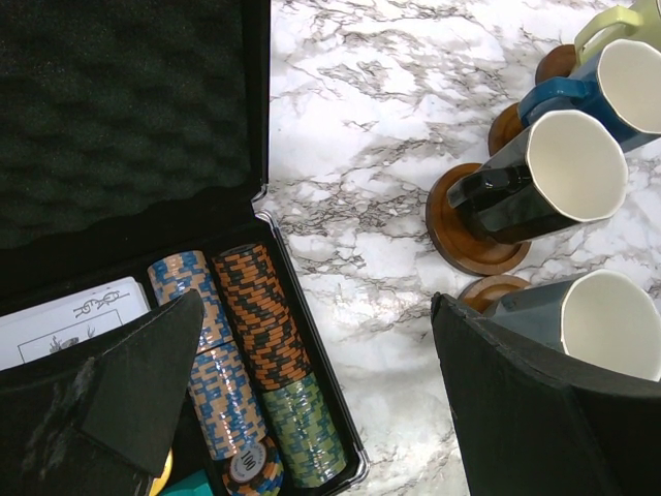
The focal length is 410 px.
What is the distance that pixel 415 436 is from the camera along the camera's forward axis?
12.98 inches

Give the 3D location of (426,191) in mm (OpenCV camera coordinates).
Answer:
(88, -58, 382)

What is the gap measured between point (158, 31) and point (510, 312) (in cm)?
28.1

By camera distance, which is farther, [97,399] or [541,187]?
[541,187]

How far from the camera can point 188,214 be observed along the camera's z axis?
281mm

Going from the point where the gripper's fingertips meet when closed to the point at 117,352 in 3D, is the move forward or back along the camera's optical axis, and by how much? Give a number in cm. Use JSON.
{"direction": "back", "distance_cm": 5.8}

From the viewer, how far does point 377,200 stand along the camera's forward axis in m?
0.368

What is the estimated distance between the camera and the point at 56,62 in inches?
6.60

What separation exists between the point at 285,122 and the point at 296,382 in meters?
0.224

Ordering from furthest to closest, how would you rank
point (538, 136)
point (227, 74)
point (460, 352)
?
point (538, 136) > point (227, 74) > point (460, 352)

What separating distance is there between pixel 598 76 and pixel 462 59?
16.1cm

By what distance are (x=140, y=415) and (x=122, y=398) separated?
0.47 inches

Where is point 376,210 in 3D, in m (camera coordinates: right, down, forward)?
(0.039, -0.038, 0.365)

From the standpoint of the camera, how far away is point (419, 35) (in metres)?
0.422

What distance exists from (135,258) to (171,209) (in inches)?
1.62

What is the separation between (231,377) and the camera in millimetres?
264

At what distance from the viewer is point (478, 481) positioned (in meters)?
0.104

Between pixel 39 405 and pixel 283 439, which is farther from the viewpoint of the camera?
pixel 283 439

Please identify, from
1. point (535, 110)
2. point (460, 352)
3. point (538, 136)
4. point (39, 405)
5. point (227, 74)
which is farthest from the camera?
point (535, 110)

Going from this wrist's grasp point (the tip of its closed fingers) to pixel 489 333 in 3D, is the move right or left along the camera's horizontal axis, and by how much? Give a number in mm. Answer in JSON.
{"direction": "right", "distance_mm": 46}

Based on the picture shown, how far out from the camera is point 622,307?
27.2 cm

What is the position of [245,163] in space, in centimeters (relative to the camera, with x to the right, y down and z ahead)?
(-5.9, -6.0, 27.3)

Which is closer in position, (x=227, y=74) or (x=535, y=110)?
(x=227, y=74)

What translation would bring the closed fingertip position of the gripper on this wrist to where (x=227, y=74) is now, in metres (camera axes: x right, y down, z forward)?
(-0.048, -0.110, 0.057)

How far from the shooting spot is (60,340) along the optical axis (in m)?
0.258

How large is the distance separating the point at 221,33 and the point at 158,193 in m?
0.122

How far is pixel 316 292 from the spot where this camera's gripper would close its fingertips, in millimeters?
187
